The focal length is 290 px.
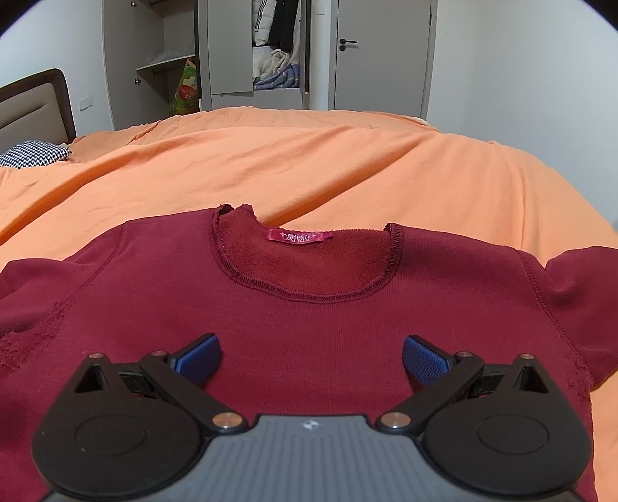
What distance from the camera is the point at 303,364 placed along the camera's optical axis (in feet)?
0.491

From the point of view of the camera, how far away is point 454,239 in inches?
8.19

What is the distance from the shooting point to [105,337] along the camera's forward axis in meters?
0.145

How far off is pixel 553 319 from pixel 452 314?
8.9 cm

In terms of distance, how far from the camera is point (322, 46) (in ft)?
6.132

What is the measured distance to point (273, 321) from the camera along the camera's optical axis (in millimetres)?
171

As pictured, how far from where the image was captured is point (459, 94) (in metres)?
2.008

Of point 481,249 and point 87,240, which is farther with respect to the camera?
point 87,240

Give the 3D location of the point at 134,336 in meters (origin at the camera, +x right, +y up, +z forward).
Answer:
(-0.113, -0.043, 0.151)

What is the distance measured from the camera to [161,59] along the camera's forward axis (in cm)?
200.9

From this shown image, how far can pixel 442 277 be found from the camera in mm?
193

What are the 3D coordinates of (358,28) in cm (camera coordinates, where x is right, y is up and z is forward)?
(36.2, 201.0, 174.9)

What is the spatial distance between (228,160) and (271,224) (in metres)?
0.175

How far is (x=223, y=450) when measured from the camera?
53 millimetres

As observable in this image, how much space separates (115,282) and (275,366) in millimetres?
144

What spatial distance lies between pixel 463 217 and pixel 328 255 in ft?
0.575

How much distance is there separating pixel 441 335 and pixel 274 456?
13.6 centimetres

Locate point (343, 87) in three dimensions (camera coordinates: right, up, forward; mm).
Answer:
(244, 1568, 2111)

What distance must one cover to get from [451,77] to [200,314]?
2779 millimetres

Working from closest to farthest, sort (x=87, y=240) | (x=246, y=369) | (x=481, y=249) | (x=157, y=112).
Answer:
(x=246, y=369) < (x=481, y=249) < (x=87, y=240) < (x=157, y=112)

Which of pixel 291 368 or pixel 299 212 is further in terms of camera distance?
pixel 299 212

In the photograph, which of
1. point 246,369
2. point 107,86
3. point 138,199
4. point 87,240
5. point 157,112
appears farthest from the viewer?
point 157,112

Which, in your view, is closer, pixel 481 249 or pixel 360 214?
pixel 481 249
